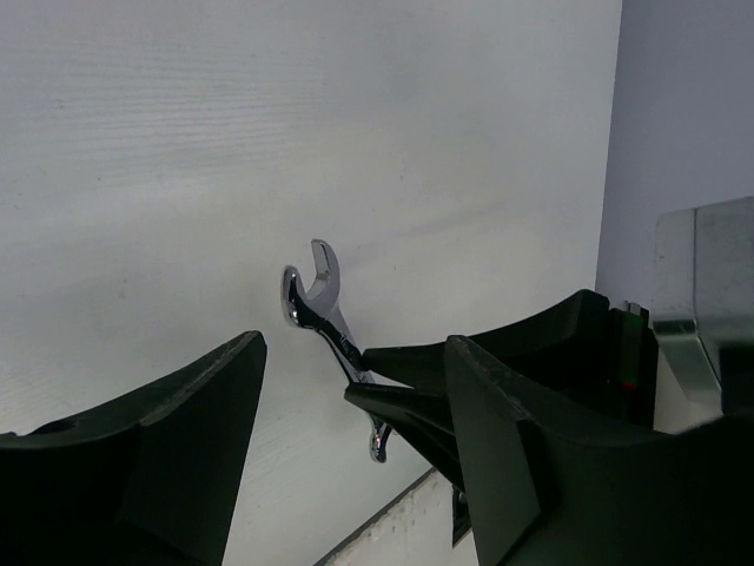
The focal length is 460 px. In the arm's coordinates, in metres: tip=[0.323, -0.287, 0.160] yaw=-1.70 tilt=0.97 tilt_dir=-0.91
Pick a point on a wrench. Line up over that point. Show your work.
Wrench: at (312, 309)
Going straight down, the gripper lands at: (177, 277)
Offset right in the picture ≈ 0.015 m
Offset up in the picture ≈ -0.001 m
Picture right, in the arm's axes = (cos(yaw), sin(yaw)) = (cos(-1.70), sin(-1.70)) = (-0.129, -0.992)
Picture up, in the arm's axes = (-sin(yaw), cos(yaw)) = (0.992, -0.129)
Move = offset right · picture right + offset up · picture up = 0.015 · (-0.129, -0.992) + (-0.001) · (0.992, -0.129) = (-0.003, -0.015) m
Goal = tip + move = (0.323, -0.287) + (-0.003, -0.015) = (0.320, -0.302) m
Distance to move = √((-0.003)² + (-0.015)²) = 0.015 m
Lined up to begin with (within 0.02 m)? 0.015 < 0.02, so yes
